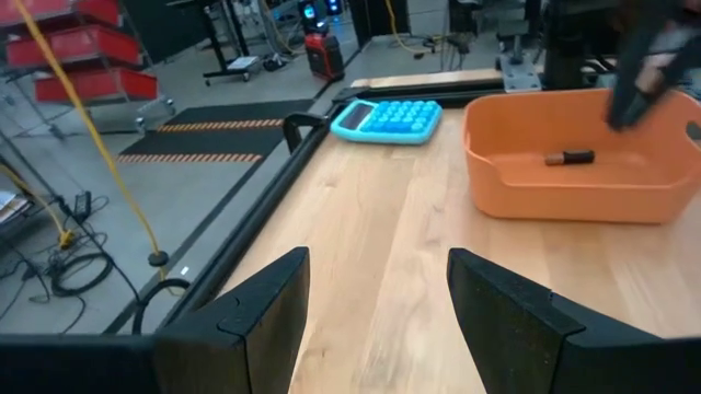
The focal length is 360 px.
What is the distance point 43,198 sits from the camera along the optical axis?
2234 millimetres

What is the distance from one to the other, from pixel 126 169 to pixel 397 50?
107.70 inches

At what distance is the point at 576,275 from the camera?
0.965 ft

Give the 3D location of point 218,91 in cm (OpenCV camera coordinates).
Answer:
(-144.0, -116.8, 377.6)

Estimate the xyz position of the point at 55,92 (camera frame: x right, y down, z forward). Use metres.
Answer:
(-2.596, -0.943, 3.057)

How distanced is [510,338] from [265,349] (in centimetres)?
4.9

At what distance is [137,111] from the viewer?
330.1 cm

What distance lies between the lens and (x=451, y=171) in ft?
1.463

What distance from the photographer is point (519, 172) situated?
41.2 centimetres

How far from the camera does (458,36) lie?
352.5 centimetres

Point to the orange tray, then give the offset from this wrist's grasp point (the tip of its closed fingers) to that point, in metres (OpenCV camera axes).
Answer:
[526,195], offset (0.150, -0.024, 0.217)

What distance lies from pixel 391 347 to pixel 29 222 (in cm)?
285.1

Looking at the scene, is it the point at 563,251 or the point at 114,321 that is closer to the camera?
the point at 563,251

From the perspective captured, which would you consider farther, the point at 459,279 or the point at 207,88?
the point at 207,88

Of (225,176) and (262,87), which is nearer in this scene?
(225,176)

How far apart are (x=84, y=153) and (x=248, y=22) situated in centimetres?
260.1

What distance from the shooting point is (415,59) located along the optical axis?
10.992ft

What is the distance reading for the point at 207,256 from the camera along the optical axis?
1671 mm
